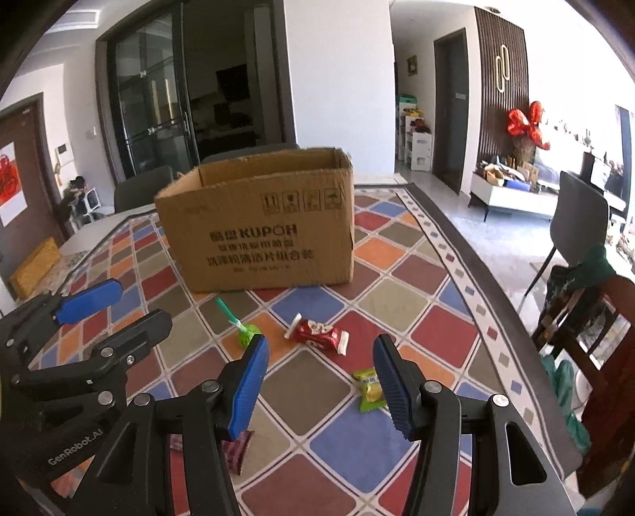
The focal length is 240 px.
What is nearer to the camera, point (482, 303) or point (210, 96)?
point (482, 303)

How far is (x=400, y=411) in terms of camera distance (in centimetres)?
7.3

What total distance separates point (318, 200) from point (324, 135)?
1.267 meters

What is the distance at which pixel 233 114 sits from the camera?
113.80 inches

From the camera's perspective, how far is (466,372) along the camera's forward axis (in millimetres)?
199

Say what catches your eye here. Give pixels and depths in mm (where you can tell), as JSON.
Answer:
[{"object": "yellow box", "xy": [33, 266]}, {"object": "tablecloth", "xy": [401, 306], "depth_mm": 281}, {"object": "green lollipop", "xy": [245, 334]}, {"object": "red snack packet", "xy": [318, 332], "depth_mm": 237}, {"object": "maroon striped bar", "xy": [234, 448], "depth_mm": 156}, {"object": "yellow-green candy packet", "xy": [371, 388], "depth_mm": 189}]

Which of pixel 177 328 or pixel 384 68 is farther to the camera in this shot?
pixel 384 68

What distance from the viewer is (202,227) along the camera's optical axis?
25.2 cm

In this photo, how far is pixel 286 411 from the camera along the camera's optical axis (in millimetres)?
191

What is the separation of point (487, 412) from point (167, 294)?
1.304 feet

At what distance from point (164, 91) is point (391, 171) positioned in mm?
1693

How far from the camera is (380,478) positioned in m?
0.134

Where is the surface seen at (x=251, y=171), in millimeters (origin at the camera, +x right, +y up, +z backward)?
(-109, 159, -348)

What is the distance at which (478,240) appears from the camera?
5.587 ft

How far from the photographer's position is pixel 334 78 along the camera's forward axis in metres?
1.048

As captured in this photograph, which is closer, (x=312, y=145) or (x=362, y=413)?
(x=362, y=413)

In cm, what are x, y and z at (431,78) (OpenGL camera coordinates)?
(152.9, 270.8, -232.8)

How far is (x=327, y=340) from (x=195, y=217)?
0.638 feet
